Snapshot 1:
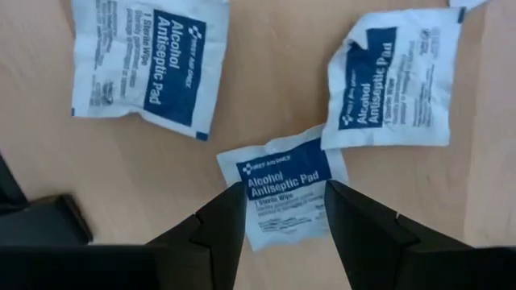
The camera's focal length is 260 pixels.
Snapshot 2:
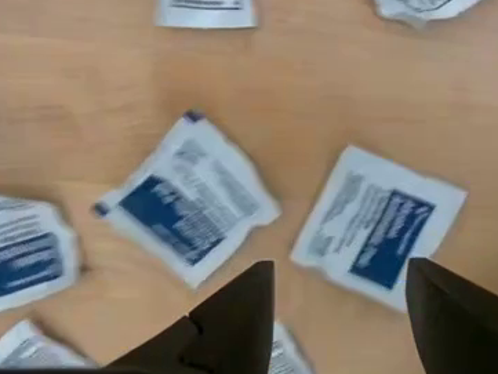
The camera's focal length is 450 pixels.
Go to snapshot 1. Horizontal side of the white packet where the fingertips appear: right
